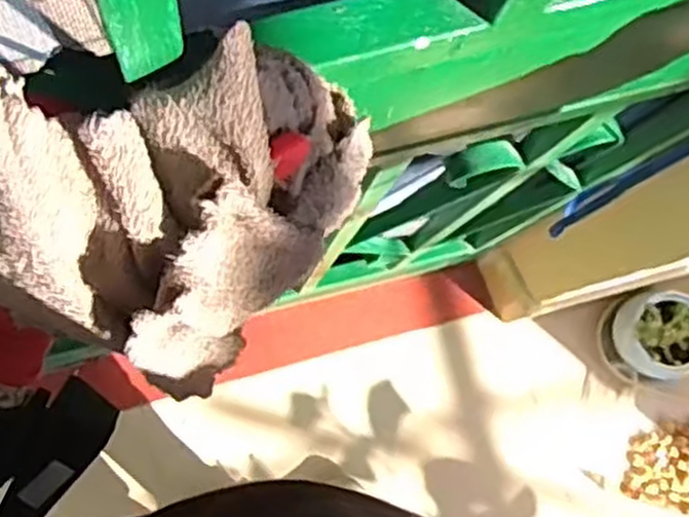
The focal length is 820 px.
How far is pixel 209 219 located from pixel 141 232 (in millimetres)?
23

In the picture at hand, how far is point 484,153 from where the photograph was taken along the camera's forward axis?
602mm

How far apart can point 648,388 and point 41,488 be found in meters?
1.16

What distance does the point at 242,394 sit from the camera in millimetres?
1266

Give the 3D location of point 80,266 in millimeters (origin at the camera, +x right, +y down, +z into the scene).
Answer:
(-82, 3, 244)

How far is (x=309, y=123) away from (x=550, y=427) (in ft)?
3.76

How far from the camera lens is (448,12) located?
0.993 ft

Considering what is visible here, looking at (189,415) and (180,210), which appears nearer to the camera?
(180,210)

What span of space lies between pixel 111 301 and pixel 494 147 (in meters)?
0.41

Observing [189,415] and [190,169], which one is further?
[189,415]

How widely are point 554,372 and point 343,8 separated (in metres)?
1.12

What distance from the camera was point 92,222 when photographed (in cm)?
24.6

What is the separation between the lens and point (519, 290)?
1254mm

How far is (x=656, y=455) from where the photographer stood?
4.351 ft

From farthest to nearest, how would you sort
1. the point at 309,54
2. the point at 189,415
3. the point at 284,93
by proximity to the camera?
the point at 189,415, the point at 309,54, the point at 284,93

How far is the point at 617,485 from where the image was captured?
1316 millimetres

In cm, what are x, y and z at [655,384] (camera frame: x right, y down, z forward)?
(45.2, 18.5, 133.6)

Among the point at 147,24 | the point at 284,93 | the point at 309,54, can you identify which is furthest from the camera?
the point at 309,54

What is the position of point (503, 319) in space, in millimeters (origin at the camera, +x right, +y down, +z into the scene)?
(234, 90, 1325)

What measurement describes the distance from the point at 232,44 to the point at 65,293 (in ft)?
0.29

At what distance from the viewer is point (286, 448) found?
4.187 ft

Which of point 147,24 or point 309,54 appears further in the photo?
point 309,54

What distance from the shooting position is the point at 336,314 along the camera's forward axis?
1290mm
